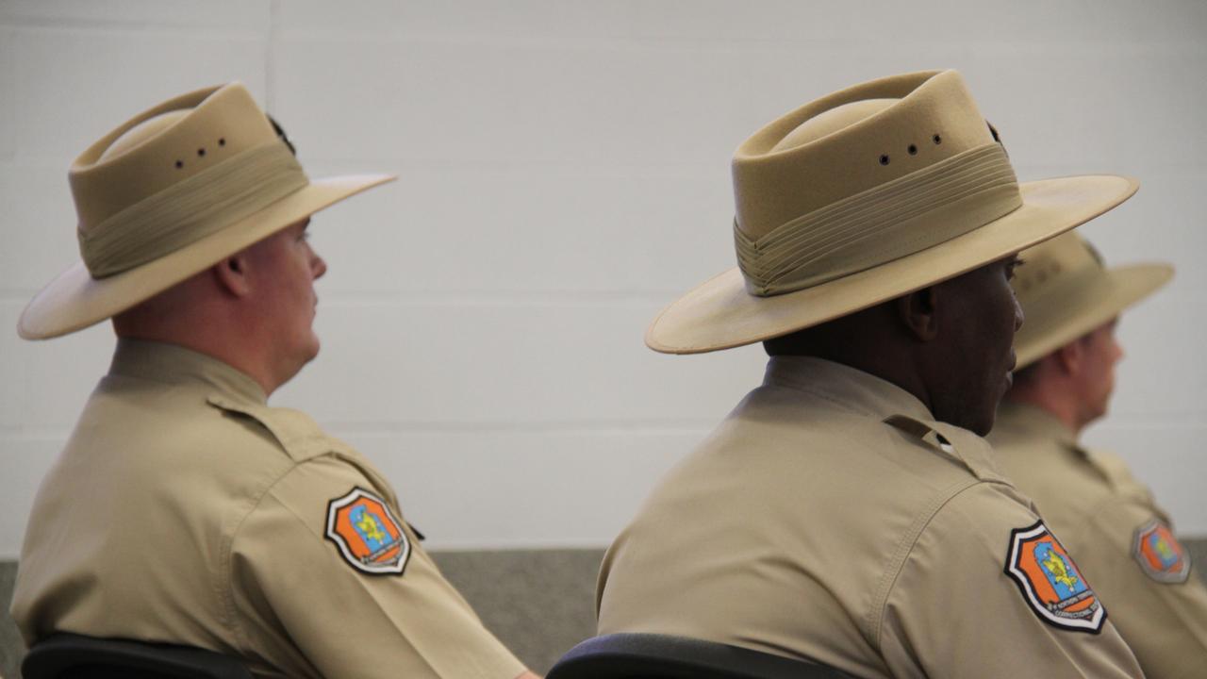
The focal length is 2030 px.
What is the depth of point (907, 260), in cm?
144.8
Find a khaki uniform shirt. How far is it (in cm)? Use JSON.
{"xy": [849, 545], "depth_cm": 133.7}
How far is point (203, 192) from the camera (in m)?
1.889
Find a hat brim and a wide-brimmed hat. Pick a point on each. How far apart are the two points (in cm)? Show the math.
Hat brim: at (884, 280), depth ~ 143.6 cm
Wide-brimmed hat: at (870, 211), depth ~ 145.2 cm
Offset across the image ~ 5.0 cm
Depth offset = 145.2 - 143.6 = 1.6 cm
Straight-line distance = sqrt(offset across the image**2 + depth offset**2) = sqrt(5.0**2 + 1.6**2) = 5.2 cm
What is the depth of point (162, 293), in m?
1.874
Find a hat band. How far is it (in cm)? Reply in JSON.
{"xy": [882, 222], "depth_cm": 145.0}
